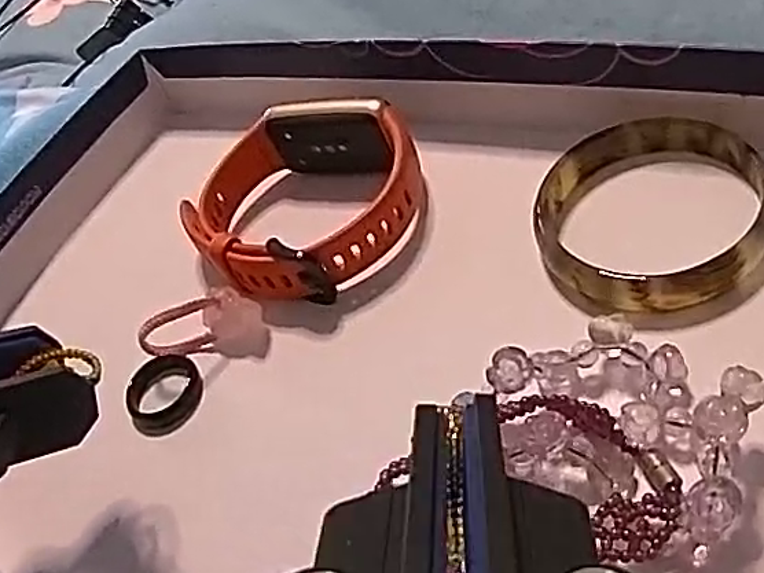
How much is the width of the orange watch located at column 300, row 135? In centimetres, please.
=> 6.6 centimetres
